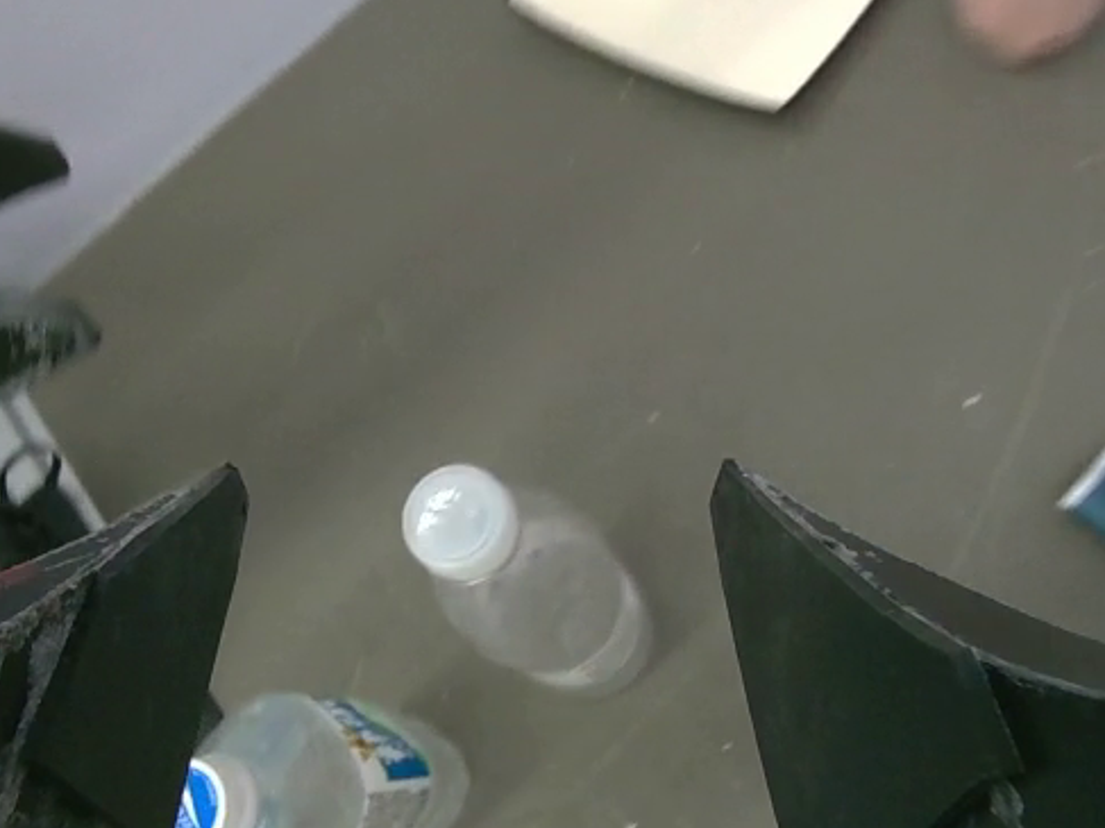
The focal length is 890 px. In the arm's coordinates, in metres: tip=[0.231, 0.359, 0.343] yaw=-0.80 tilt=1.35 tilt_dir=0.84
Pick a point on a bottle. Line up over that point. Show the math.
Bottle: pixel (534, 586)
Going straight down, the gripper lands at: (660, 701)
Error right in the picture ~ -0.022 m
Error up in the picture ~ 0.017 m
Picture right, in the arm's axes = (cos(yaw), sin(yaw)) = (cos(-0.80), sin(-0.80)) = (0.697, -0.717)
Picture up, in the arm's axes = (-sin(yaw), cos(yaw)) = (0.717, 0.697)
Move = error right * picture right + error up * picture up = -0.022 * (0.697, -0.717) + 0.017 * (0.717, 0.697) = (-0.003, 0.028) m
New position = tip + move = (0.231, 0.359) + (-0.003, 0.028) = (0.228, 0.387) m
Length of the move = sqrt((-0.003)**2 + 0.028**2) = 0.028 m
Lined up before the move (within 0.02 m)? 0.028 >= 0.02, so no
